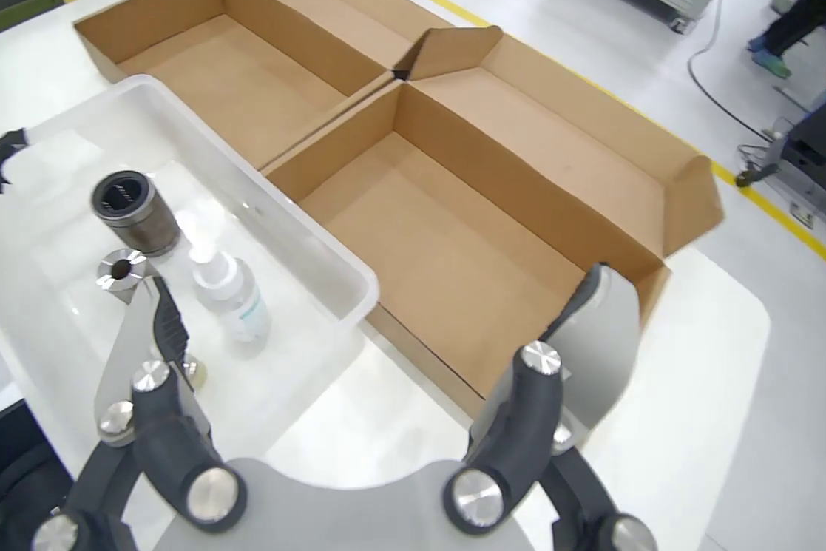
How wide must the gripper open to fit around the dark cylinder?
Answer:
Approx. 1.9 inches
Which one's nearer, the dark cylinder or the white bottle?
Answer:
The white bottle
